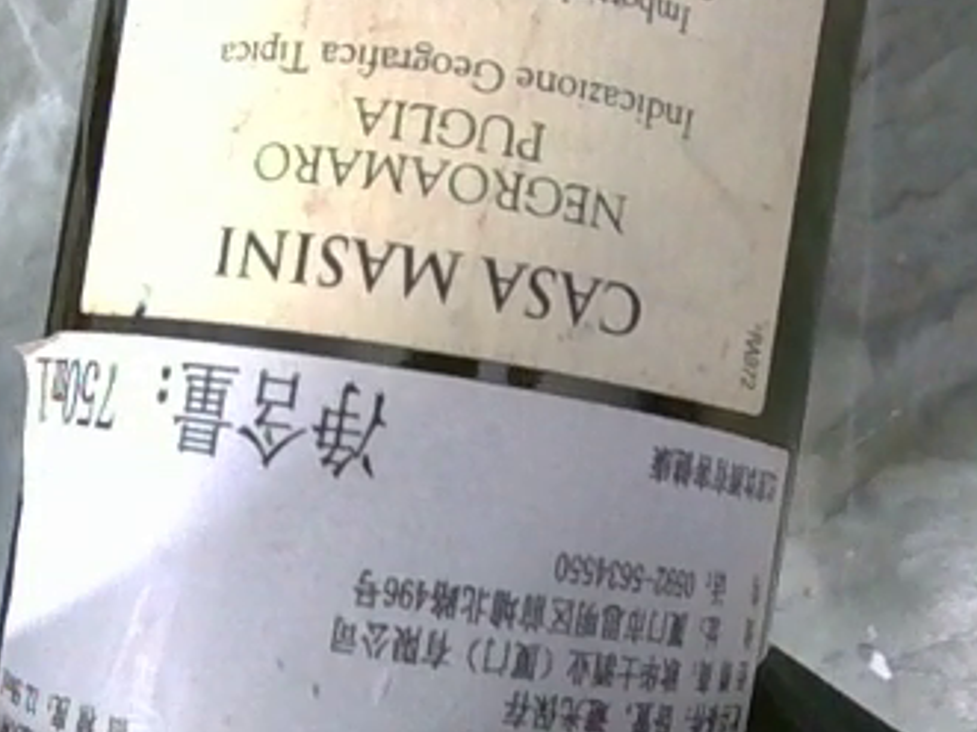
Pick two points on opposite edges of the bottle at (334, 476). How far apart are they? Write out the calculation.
Actual span ≈ 6.6 cm
Opposite edges: (20, 431), (780, 542)
Apparent span = sqrt((780 - 20)^2 + (542 - 431)^2) = 768 px
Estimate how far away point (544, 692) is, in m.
0.10
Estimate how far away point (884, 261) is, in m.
0.18
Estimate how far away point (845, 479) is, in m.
0.19
